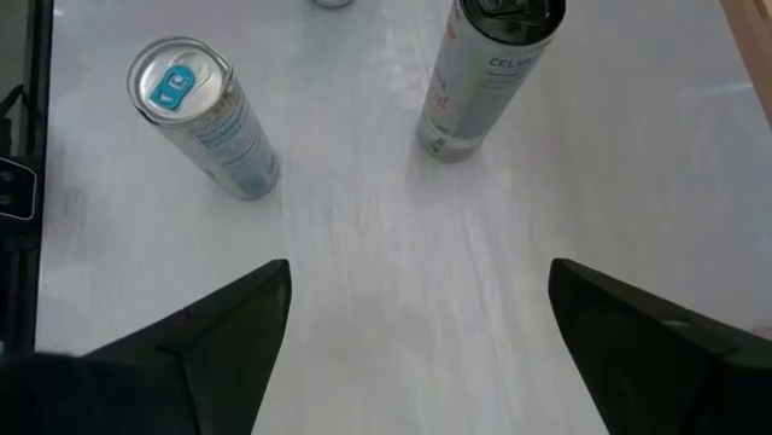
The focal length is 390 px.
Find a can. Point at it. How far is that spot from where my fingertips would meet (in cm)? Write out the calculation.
Where the fingertips would meet: pixel (422, 284), depth: about 10.9 cm
Can: pixel (183, 86), depth: about 20.4 cm
Ahead = object depth - fingertip depth = 20.4 - 10.9 = 9.5 cm
Right of the fingertips: about -11.6 cm
Down from the fingertips: about -8.8 cm
Distance = sqrt(ahead^2 + right^2 + down^2) = sqrt(9.5^2 + (-11.6)^2 + (-8.8)^2) = 17.4 cm
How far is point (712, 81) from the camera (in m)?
0.38
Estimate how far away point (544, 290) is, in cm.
32.1
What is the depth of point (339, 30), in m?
0.37
